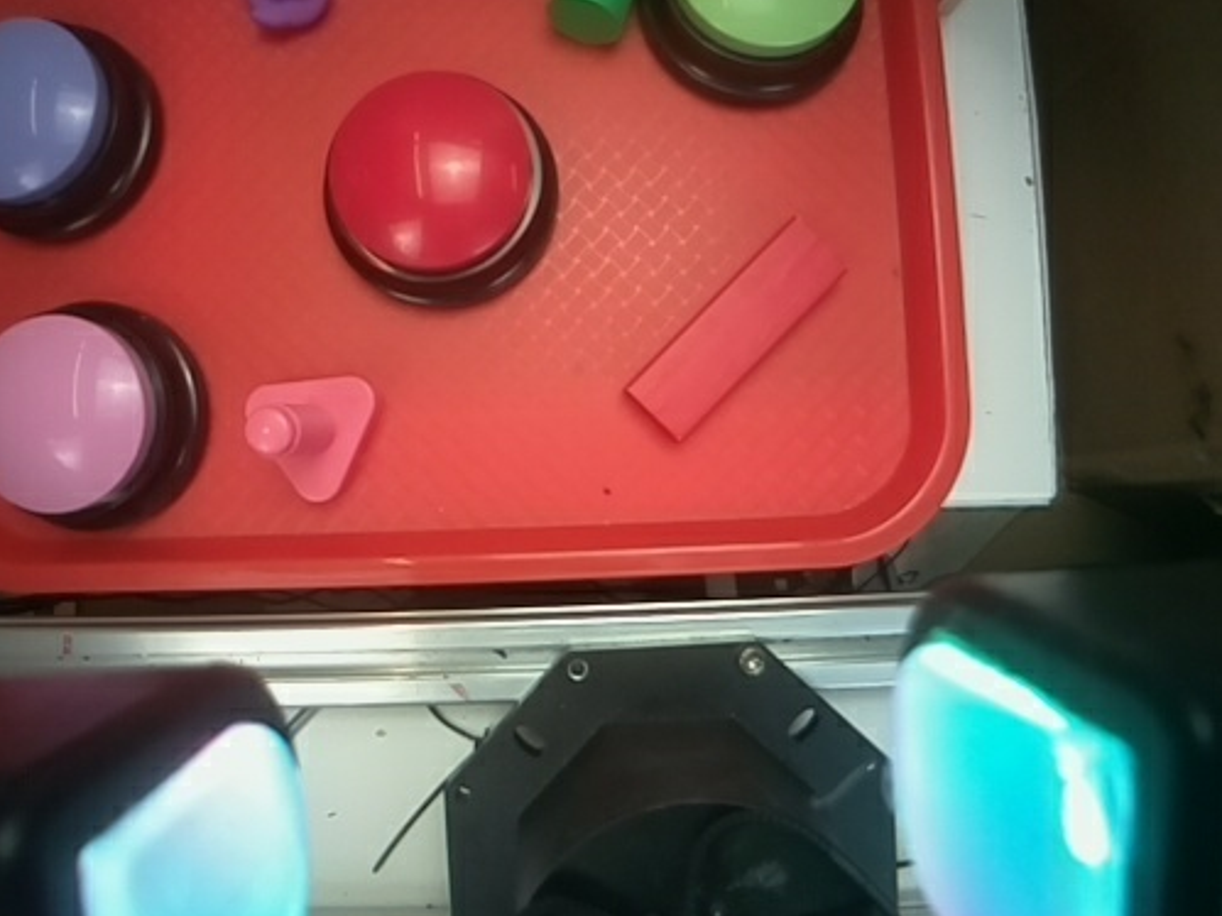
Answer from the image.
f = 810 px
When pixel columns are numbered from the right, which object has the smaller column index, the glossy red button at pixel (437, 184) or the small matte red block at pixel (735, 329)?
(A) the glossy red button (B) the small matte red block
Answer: B
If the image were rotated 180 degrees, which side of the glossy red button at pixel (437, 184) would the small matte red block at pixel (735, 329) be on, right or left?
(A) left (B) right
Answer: A
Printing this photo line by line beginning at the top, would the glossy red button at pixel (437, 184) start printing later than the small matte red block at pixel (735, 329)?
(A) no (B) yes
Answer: A
